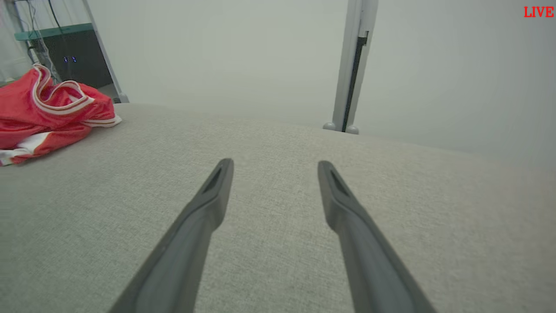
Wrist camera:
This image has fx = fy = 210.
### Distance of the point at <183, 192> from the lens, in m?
Estimated at 0.248 meters.

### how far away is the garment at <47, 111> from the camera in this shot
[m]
Its depth is about 0.304 meters.

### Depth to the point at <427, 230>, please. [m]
Around 0.202 meters.

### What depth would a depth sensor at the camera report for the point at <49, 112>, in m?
0.305 meters from the camera.

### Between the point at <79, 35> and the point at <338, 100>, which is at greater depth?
The point at <79, 35> is more distant.

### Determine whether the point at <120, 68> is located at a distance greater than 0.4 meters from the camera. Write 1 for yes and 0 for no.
1

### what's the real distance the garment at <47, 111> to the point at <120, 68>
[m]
I get 0.773 meters.

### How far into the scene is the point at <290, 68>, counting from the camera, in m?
The point at <290, 68> sits about 0.635 meters away.

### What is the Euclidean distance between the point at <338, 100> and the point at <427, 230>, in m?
My estimate is 0.494 meters.

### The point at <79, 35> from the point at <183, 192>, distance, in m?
Approximately 2.073 meters.

